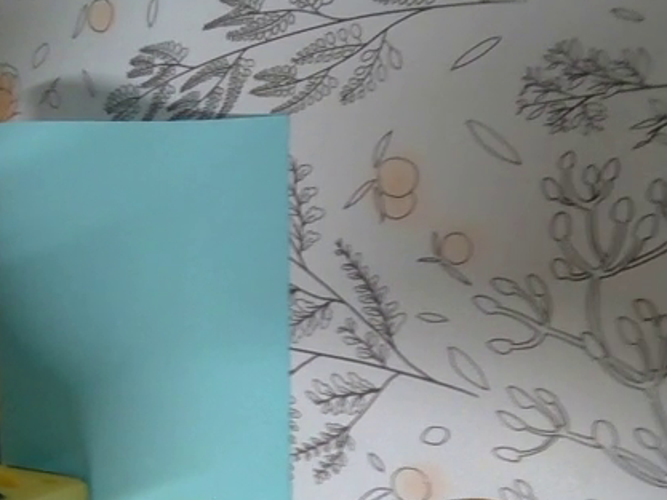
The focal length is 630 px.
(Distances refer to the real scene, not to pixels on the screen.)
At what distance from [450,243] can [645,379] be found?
4.6cm

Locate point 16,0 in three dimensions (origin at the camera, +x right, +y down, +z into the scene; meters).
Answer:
(-0.095, -0.075, 0.190)

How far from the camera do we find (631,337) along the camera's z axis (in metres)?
0.12

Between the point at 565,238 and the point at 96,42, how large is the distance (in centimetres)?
13.5

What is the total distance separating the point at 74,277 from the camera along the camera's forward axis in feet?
0.55

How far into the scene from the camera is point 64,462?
0.558ft

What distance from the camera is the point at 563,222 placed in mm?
124

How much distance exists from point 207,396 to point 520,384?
79 millimetres

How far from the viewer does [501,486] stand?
0.13 meters

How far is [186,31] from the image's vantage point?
0.16m

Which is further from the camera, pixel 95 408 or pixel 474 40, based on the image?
pixel 95 408

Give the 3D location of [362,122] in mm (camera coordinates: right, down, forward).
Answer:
(6, -28, 142)

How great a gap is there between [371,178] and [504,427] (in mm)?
61

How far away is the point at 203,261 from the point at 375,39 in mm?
68

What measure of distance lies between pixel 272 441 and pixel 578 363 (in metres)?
0.08

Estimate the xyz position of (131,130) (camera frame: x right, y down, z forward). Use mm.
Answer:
(-53, -31, 165)

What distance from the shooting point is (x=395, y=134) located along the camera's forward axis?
139 millimetres

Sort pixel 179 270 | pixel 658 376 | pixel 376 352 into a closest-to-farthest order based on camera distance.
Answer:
pixel 658 376 → pixel 376 352 → pixel 179 270

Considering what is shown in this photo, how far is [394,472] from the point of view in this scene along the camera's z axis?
0.14 metres

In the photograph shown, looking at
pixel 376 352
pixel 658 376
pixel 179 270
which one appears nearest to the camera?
pixel 658 376

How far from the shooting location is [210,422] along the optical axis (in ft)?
0.53

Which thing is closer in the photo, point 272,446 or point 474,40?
point 474,40

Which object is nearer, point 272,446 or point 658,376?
point 658,376
